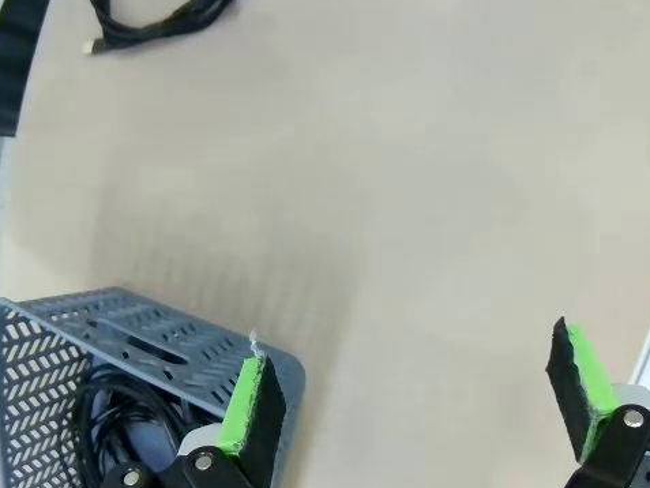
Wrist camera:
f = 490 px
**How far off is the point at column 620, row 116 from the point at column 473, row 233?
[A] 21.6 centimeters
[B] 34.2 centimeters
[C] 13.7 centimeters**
[C]

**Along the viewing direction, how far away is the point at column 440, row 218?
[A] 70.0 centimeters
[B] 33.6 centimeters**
[B]

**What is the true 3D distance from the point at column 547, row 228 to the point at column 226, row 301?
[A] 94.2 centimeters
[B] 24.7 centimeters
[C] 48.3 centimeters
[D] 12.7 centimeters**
[B]

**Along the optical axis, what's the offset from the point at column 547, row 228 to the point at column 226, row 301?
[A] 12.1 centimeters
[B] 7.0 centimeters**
[B]

